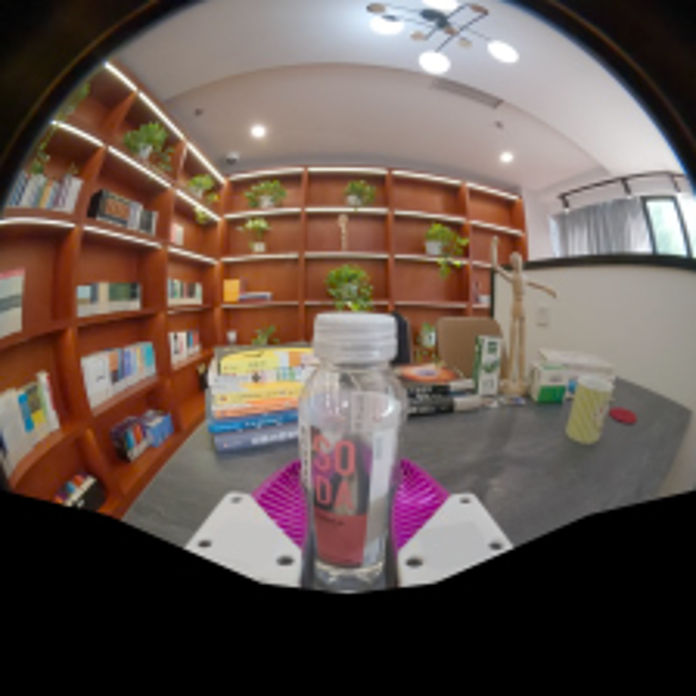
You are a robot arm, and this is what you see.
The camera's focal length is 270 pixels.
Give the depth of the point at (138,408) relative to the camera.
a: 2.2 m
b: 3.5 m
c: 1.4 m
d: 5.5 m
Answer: c
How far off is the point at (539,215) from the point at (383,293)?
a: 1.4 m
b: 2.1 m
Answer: b
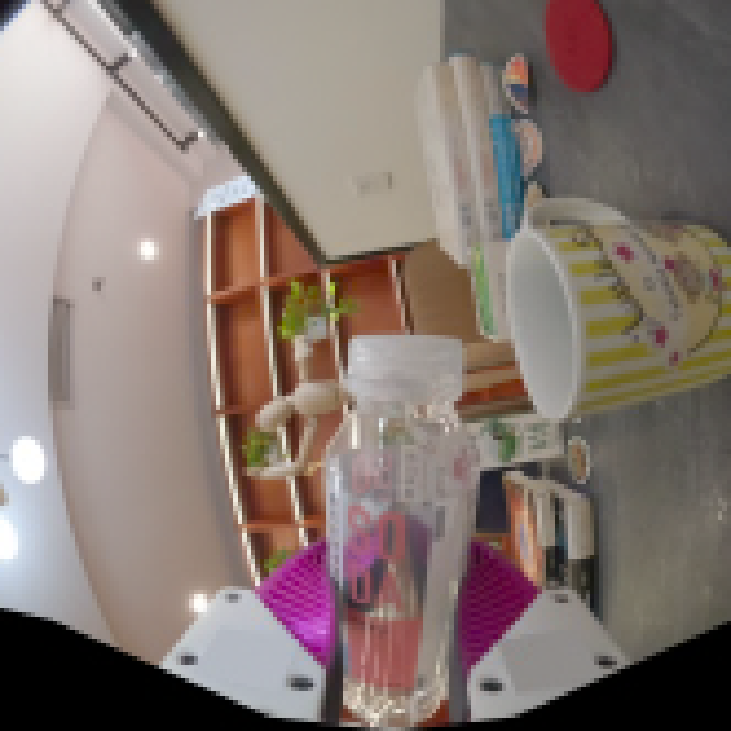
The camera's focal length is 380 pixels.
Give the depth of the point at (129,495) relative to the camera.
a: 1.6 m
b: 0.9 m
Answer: a
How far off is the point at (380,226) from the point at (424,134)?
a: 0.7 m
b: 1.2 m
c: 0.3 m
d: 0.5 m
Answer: a
